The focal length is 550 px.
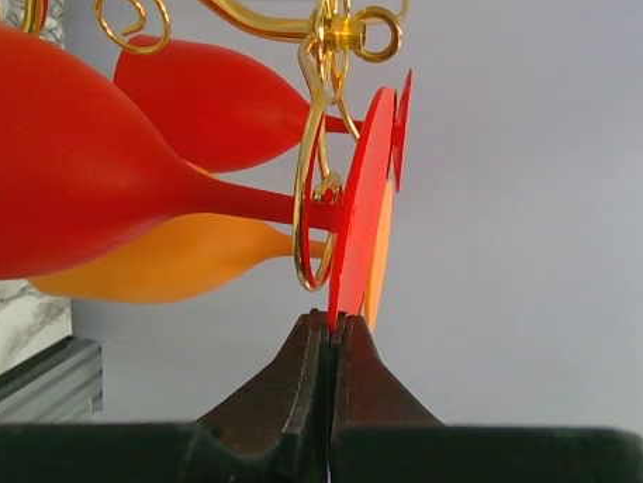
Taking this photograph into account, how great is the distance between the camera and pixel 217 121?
0.325m

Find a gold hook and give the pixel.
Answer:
(301, 199)

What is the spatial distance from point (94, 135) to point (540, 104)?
1.432ft

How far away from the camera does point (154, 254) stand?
0.262m

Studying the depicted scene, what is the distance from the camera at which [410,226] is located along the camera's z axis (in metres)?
0.531

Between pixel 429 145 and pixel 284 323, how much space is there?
239 millimetres

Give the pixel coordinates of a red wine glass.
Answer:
(18,162)

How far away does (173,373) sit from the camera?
0.644 meters

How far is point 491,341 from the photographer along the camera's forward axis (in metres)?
0.536

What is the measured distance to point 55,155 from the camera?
122mm

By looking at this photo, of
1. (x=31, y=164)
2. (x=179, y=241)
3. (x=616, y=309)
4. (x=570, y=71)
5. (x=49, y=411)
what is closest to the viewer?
(x=31, y=164)

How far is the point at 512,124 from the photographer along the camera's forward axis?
1.593 ft

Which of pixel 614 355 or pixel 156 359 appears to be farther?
pixel 156 359

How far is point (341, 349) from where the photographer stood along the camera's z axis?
0.109m

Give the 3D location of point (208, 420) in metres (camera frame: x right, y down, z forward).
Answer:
(-0.016, 0.025, 0.077)

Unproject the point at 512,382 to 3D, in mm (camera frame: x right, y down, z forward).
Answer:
(193, 142, 540)

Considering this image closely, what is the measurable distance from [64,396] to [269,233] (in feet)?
1.500

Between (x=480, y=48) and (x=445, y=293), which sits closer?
(x=480, y=48)

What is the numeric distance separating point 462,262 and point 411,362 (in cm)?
11.9
